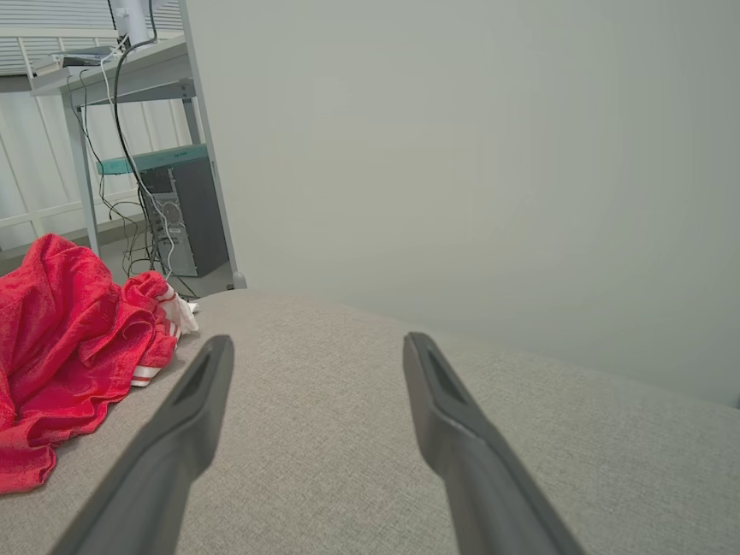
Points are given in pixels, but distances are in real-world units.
line length the point at (636,333) to the point at (460,179): 11.9 inches.
the point at (642,332) → the point at (536,434) length: 14.6 inches.
camera depth of the point at (460,179): 25.0 inches.
the point at (353,34) vs the point at (19,185) nearer camera: The point at (353,34).
